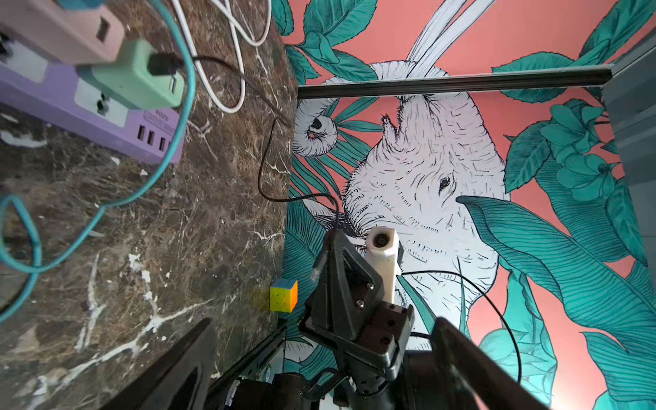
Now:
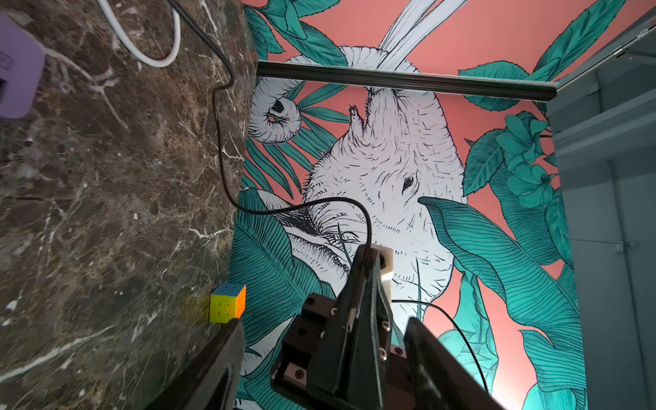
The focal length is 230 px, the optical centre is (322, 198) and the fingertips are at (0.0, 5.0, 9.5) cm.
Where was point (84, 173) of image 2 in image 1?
[197, 192]
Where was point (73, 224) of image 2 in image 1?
[192, 226]
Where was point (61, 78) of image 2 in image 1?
[186, 133]
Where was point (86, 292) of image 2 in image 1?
[198, 272]
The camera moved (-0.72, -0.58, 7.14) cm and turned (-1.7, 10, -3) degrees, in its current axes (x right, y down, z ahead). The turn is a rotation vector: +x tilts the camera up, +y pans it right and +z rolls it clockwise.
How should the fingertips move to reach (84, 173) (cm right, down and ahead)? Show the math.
Match in image 1: (197, 192)
Lens distortion: small
With the camera's turn undone = (197, 192) rotated by (1.7, -10, 3) degrees = (139, 175)
Disparity in x = 139 - 84 = 55 px
Pixels from centre = 139 - 322 = -183 px
Depth = (focal length * move right - pixels from centre * move ahead) / disparity = (230 * (-0.72) - (-183) * 7.14) / 55 = (-165.6 - (-1306.62)) / 55 = 1141.02 / 55 = 20.7 cm
Right of the camera: about -21.4 cm
Down from the camera: about -2.1 cm
From the fingertips = (right, down, depth) - fingertips = (-21.4, -2.1, 20.7) - (0.0, 5.0, 9.5) = (-21.4, -7.1, 11.2) cm
Between the fingers? no
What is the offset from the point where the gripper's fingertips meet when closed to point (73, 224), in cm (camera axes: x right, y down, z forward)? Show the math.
Match in image 1: (192, 226)
Lens distortion: small
With the camera's turn undone = (192, 226) rotated by (1.7, -10, 3) degrees = (132, 213)
Disparity in x = 132 - 73 = 59 px
Pixels from centre = 132 - 322 = -190 px
Depth = (focal length * move right - pixels from centre * move ahead) / disparity = (230 * (-0.72) - (-190) * 7.14) / 59 = (-165.6 - (-1356.6)) / 59 = 1191 / 59 = 20.2 cm
Right of the camera: about -21.9 cm
Down from the camera: about 2.1 cm
From the fingertips = (right, down, depth) - fingertips = (-21.9, 2.1, 20.2) - (0.0, 5.0, 9.5) = (-21.9, -2.9, 10.7) cm
Between the fingers? no
